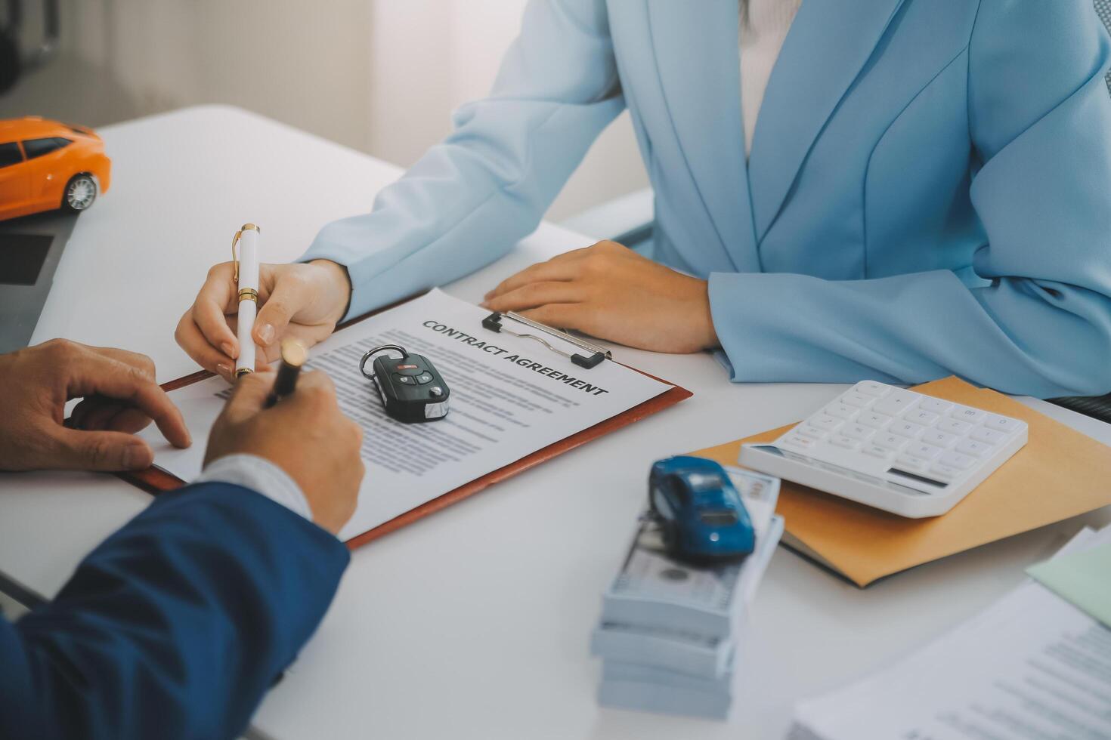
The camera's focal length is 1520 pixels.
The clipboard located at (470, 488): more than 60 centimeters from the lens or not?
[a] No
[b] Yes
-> [b]
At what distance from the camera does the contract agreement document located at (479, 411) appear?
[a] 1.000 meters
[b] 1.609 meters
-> [a]
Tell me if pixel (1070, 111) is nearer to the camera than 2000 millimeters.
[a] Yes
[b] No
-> [a]
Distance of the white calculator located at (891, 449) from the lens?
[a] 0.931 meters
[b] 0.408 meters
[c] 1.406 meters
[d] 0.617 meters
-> [a]
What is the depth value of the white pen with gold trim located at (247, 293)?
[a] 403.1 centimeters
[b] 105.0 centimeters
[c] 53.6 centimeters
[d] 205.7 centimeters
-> [b]
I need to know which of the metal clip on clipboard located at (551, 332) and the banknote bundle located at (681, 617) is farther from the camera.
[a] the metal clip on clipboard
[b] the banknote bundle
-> [a]
